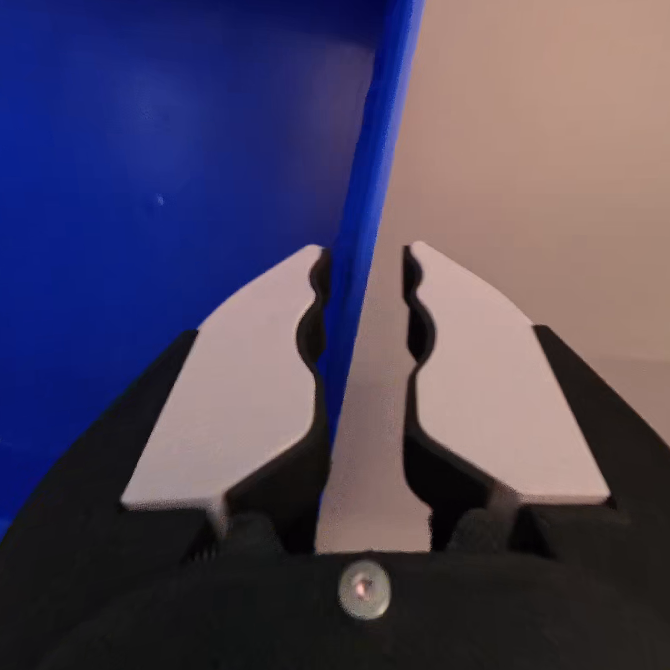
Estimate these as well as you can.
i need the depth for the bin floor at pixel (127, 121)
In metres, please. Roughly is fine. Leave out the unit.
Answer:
0.21
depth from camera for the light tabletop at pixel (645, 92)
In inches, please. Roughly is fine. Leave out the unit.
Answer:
8
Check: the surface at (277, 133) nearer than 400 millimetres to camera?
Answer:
yes
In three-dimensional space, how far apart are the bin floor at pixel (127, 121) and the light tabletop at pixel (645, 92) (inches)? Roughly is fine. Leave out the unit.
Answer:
10
